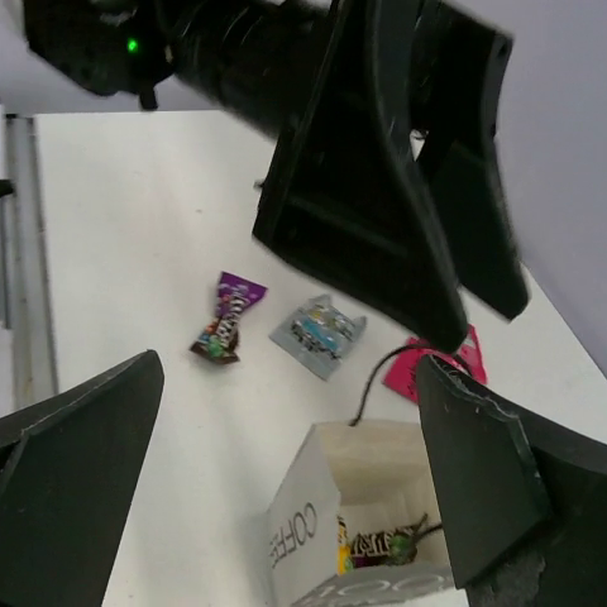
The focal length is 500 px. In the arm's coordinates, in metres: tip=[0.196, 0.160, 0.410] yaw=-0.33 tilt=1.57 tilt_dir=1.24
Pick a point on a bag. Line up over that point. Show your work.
Bag: pixel (364, 474)
Where the gripper would land: (203, 592)
Error right in the image: about 0.124 m
Error up in the image: about 0.084 m
Image right, in the arm's axes = (cos(yaw), sin(yaw)) = (cos(-0.33), sin(-0.33)) = (0.946, -0.324)
Image up, in the arm's axes = (-sin(yaw), cos(yaw)) = (0.324, 0.946)
Move = error right * image right + error up * image up = 0.124 * (0.946, -0.324) + 0.084 * (0.324, 0.946) = (0.145, 0.039) m
New position = tip + move = (0.196, 0.160) + (0.145, 0.039) = (0.341, 0.199) m
Distance to move = sqrt(0.145^2 + 0.039^2) = 0.150 m
Lined up already (within 0.02 m)? 0.150 >= 0.02, so no
